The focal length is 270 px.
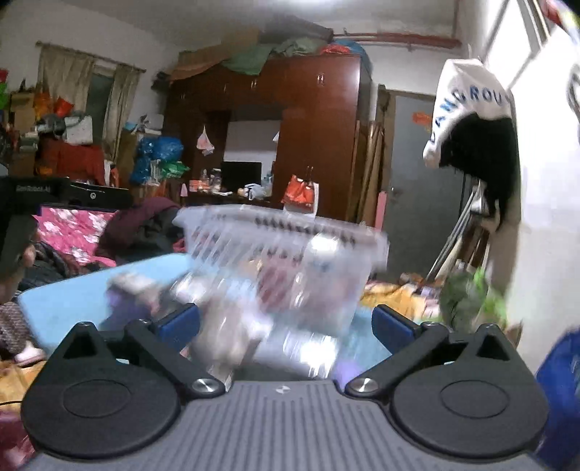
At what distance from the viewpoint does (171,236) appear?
1.207 metres

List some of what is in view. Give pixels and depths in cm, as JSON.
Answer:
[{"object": "table", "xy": [73, 290], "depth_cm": 32.3}, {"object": "dark wardrobe", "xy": [290, 138], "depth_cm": 258.7}]

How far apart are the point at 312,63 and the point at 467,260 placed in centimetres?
233.4

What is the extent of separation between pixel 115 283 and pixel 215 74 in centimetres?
346.7

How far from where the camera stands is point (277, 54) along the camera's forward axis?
98.24 inches

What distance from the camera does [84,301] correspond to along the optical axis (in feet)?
1.003

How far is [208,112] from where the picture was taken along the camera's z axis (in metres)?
3.101

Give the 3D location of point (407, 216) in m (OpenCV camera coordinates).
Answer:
(1.199, -0.241, 2.491)

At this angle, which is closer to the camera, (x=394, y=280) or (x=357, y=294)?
(x=357, y=294)

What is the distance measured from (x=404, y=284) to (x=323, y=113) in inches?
69.94

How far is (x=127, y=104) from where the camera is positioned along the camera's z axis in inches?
121.41

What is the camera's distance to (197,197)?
318.6 centimetres

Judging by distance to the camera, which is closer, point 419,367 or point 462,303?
point 419,367

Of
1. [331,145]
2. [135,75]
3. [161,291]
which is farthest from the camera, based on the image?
[135,75]

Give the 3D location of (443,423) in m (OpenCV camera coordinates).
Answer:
(0.032, 0.037, 0.039)

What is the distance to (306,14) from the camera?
2494mm

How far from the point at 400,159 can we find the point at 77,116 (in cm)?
366.3

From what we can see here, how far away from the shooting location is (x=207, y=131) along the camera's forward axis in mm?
3198
